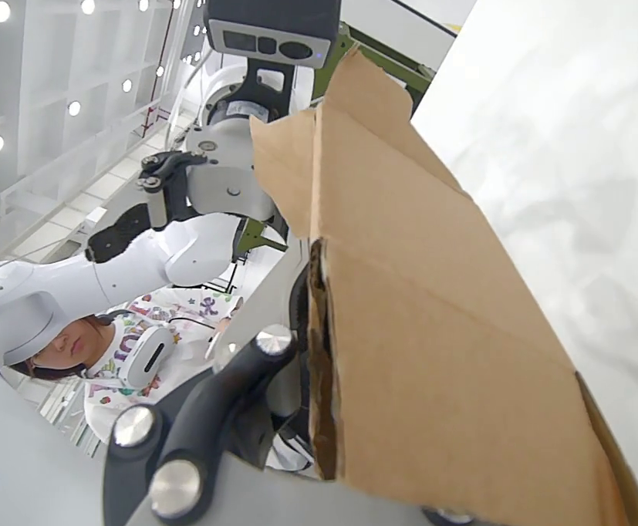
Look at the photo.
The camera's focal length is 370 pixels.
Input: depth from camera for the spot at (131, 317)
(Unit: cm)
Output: It's about 93.4 cm away.
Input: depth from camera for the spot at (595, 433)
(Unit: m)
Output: Close to 0.079 m.
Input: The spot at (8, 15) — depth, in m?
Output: The depth is 3.539 m.
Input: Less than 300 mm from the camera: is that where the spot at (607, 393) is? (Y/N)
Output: Y
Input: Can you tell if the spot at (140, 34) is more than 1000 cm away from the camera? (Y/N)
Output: N
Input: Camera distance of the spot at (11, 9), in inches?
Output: Its depth is about 138.7 in.
